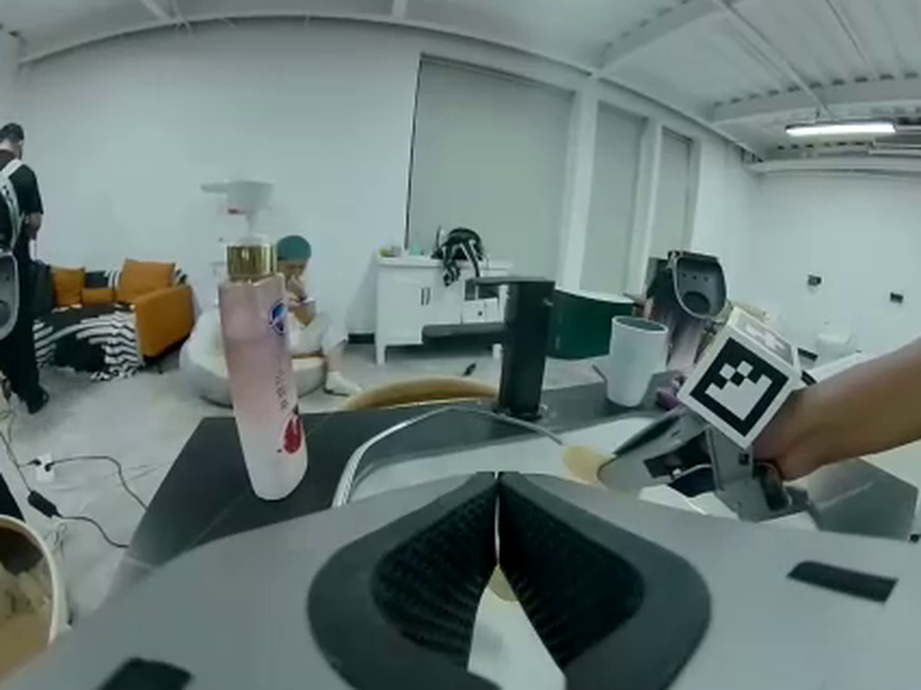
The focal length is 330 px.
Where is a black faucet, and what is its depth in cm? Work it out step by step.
Position in the image: (524, 332)
Edges: (512, 277), (512, 414)
Apparent size = 414 - 277 = 137 px
True size: about 17.3 cm
Depth = focal length * true size / apparent size = 330 * 17.3 / 137 = 41.7 cm
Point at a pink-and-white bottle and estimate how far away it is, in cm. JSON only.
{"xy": [256, 290], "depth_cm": 20.7}
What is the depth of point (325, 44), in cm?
206.5
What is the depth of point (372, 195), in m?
2.521
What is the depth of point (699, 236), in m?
3.679
